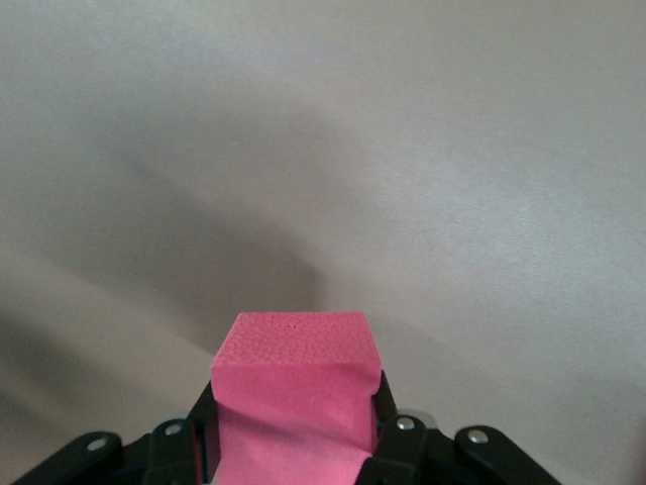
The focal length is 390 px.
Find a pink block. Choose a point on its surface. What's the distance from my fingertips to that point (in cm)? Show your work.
Where the fingertips would meet: pixel (299, 386), depth ≈ 16.4 cm
Pink block: pixel (295, 376), depth ≈ 13.0 cm
Ahead = object depth - fingertip depth = 13.0 - 16.4 = -3.4 cm
Right of the fingertips ≈ 0.1 cm
Down from the fingertips ≈ -1.6 cm
Total distance = sqrt(ahead^2 + right^2 + down^2) = sqrt((-3.4)^2 + 0.1^2 + (-1.6)^2) = 3.8 cm
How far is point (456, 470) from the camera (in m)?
0.102
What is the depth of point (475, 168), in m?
0.214
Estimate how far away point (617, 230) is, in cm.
21.6
